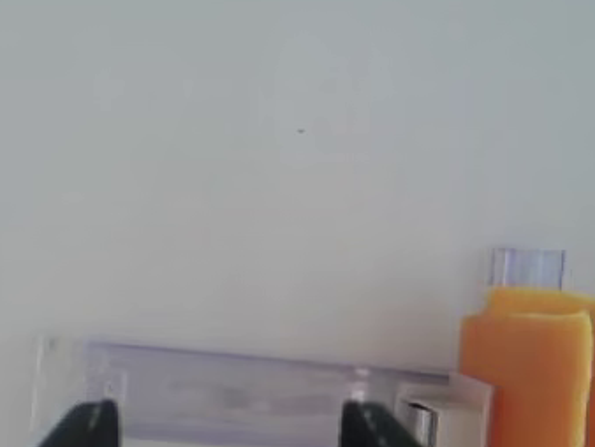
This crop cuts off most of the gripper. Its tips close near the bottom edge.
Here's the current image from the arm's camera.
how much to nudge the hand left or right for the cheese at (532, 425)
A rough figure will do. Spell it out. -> Right by nine centimetres
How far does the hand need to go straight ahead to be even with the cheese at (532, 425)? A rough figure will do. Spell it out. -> Eleven centimetres
